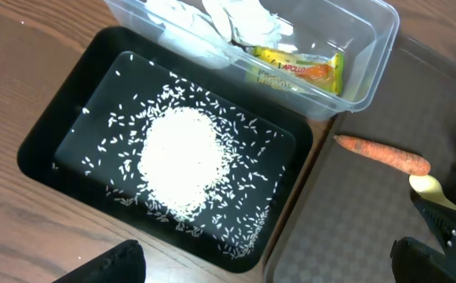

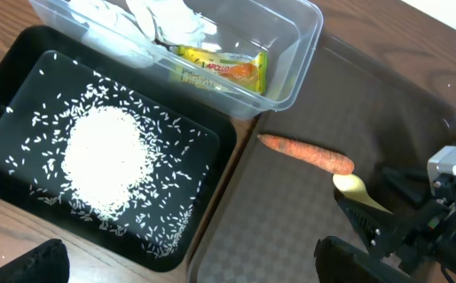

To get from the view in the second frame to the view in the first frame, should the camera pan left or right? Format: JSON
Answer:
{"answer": "left"}
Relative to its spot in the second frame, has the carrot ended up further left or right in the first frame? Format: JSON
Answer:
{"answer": "right"}
